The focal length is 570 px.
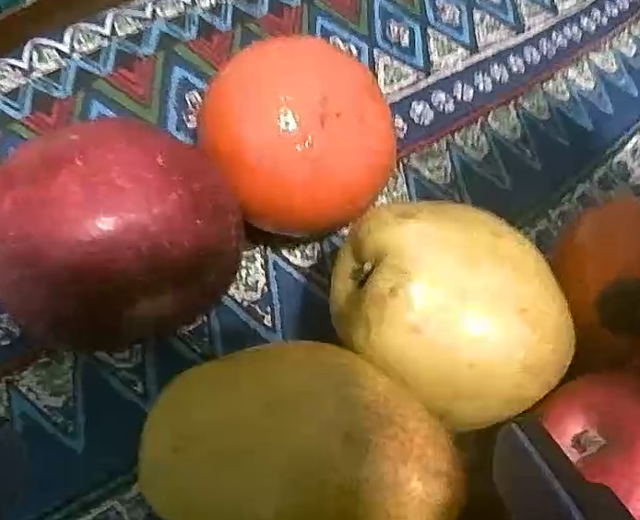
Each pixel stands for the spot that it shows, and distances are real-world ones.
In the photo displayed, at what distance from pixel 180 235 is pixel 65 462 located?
0.275ft

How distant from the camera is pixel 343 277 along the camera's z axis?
15.5cm

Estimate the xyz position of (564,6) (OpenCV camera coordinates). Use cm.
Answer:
(15.0, -14.9, 29.1)

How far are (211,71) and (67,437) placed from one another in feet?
0.49

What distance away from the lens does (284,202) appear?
0.555 ft

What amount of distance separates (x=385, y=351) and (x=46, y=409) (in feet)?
0.36

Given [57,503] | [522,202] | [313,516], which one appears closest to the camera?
[313,516]

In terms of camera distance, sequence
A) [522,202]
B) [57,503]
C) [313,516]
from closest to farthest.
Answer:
[313,516]
[57,503]
[522,202]

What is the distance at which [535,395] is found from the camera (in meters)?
0.15

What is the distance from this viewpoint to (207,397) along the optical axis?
5.07 inches

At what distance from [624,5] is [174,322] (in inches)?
12.95

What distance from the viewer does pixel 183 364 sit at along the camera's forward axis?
0.593 feet

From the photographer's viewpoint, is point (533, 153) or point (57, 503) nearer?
point (57, 503)

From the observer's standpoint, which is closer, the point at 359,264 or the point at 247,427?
the point at 247,427

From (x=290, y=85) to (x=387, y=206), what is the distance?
4.9 cm

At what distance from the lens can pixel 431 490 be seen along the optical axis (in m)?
0.12

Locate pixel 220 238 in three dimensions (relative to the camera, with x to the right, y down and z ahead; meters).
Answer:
(-0.027, -0.006, 0.152)

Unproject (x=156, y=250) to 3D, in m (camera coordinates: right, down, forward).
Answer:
(-0.041, -0.002, 0.137)

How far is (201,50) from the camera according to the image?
0.21 m

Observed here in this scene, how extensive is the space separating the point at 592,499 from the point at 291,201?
0.12 meters

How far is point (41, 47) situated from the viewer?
195mm

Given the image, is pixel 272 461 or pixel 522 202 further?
pixel 522 202

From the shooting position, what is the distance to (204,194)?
148 mm
